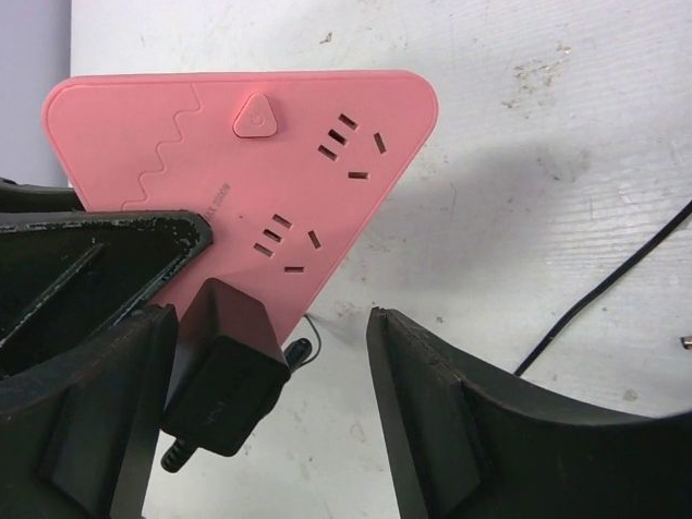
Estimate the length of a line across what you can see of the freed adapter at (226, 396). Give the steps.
Actual span ≈ 5.4 cm
Endpoints: (216, 453), (245, 294)
Span in the image = √((245 - 216)² + (453 - 294)²) = 162 px
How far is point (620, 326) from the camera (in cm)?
21.3
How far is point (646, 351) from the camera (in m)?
0.206
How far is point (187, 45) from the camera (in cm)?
46.1
